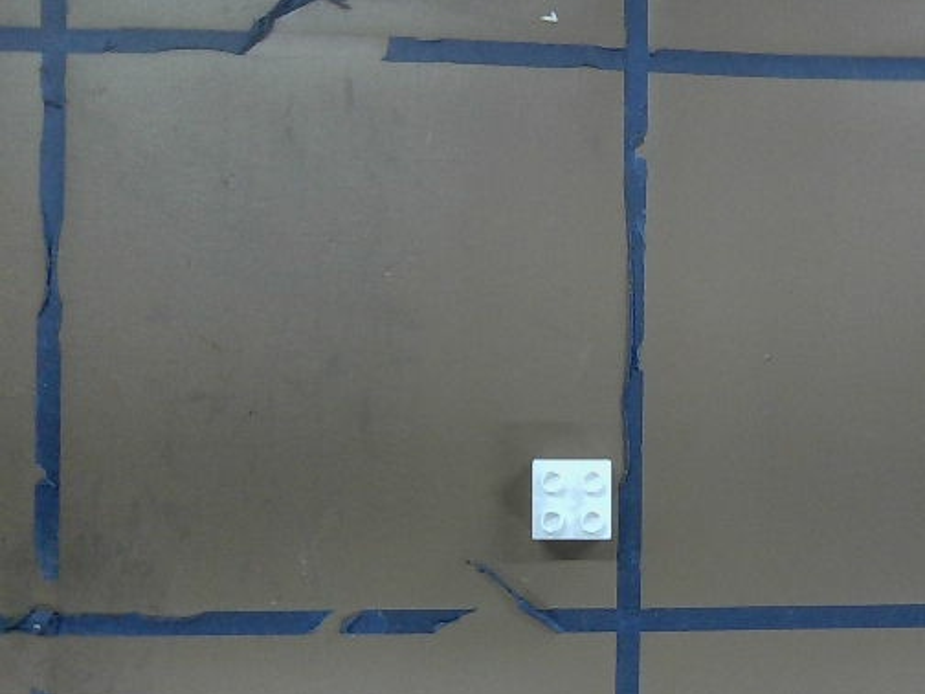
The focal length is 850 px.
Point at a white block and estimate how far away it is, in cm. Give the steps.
Location: (569, 489)
Opposite edges: (572, 459), (572, 538)
Size in the image = 538 − 459 = 79 px
Actual size ≈ 3.1 cm
Depth = focal length × actual size / size in the image = 850 × 3.1 / 79 = 33.4 cm
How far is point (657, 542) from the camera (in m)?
0.36
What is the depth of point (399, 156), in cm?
35.3
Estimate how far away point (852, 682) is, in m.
0.37
